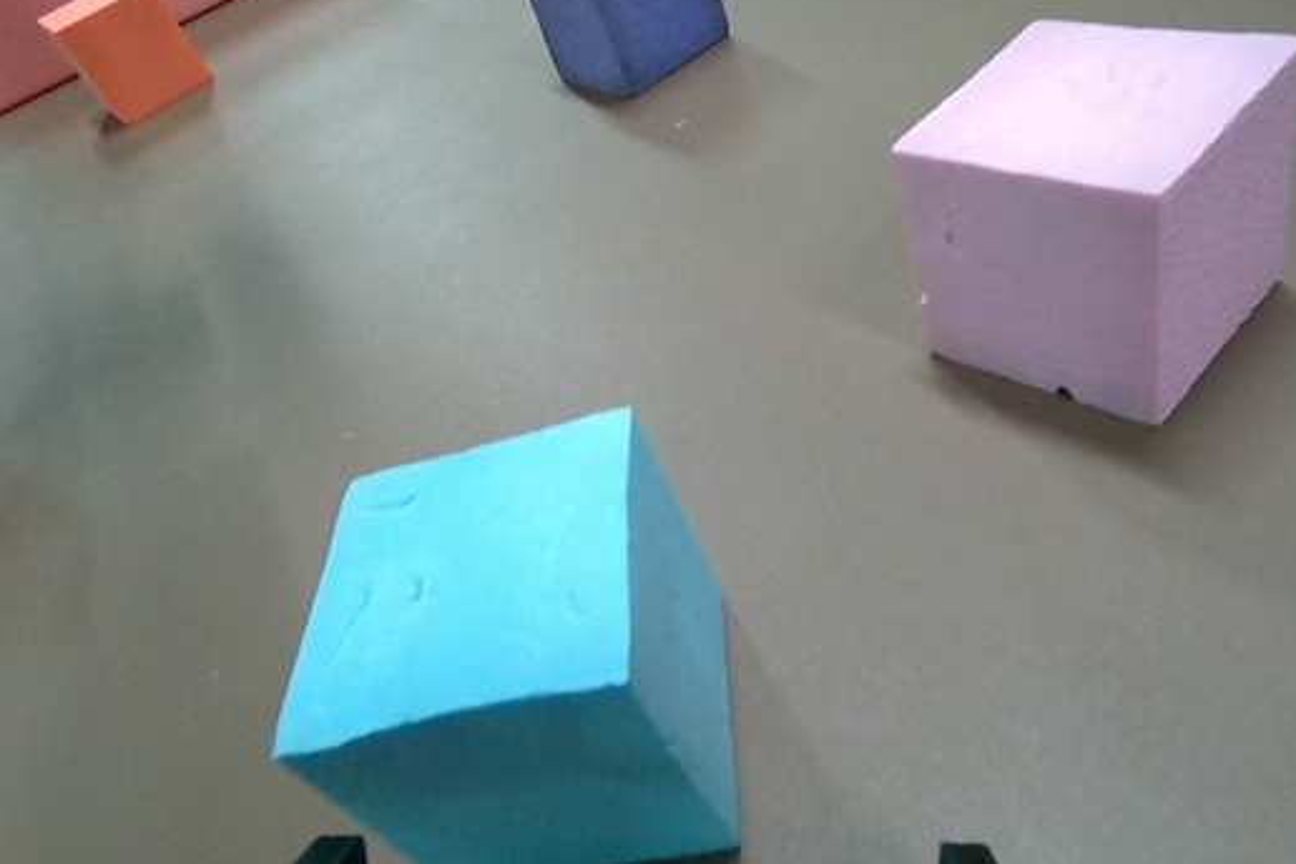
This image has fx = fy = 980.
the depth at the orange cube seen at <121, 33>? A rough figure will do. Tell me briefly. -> It's 585 millimeters away.
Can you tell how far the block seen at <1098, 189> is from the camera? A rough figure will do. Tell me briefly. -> 187 millimeters, roughly.
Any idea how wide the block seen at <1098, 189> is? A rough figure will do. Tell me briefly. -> About 91 millimeters, judging by the image.
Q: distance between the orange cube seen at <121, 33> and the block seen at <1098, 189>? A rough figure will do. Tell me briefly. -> About 635 millimeters.
